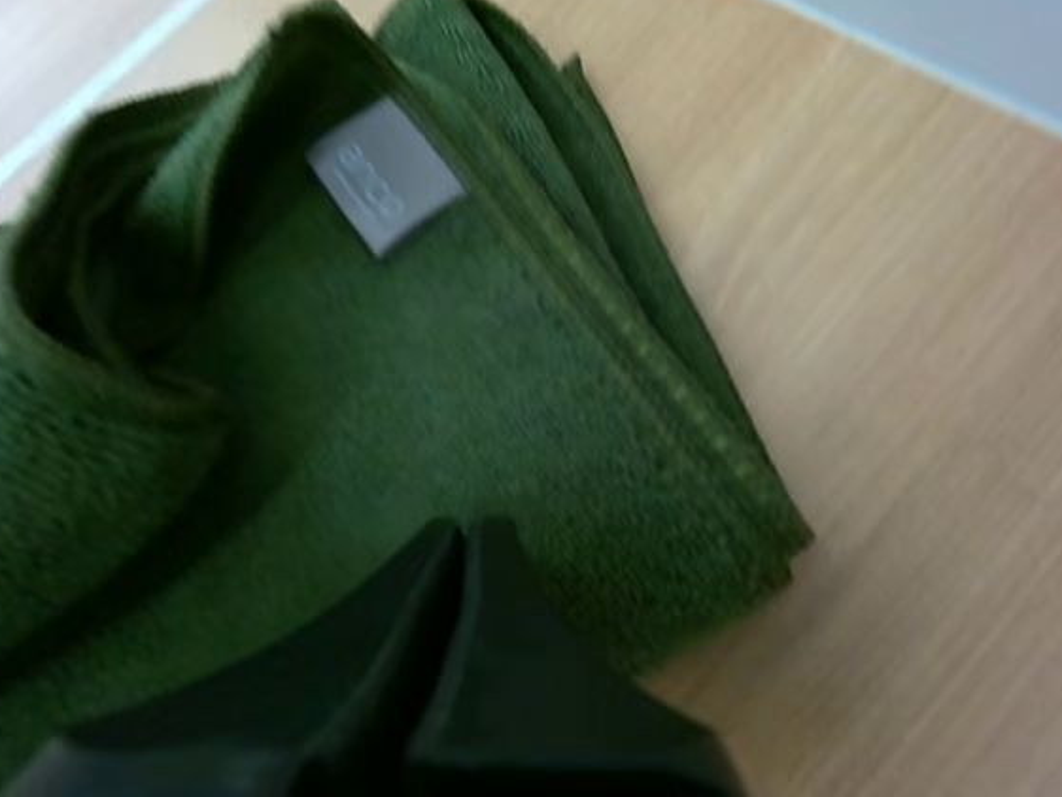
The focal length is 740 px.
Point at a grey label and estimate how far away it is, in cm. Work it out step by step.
Position in the image: (386, 174)
Edges: (339, 207), (428, 140)
Apparent size = sqrt((428 - 339)^2 + (207 - 140)^2) = 111 px
Physical size ≈ 2.5 cm
Distance from the camera = focal length * physical size / apparent size = 740 * 2.5 / 111 = 16.7 cm
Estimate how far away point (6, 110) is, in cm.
26.8
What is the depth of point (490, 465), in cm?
14.1
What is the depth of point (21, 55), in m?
0.278
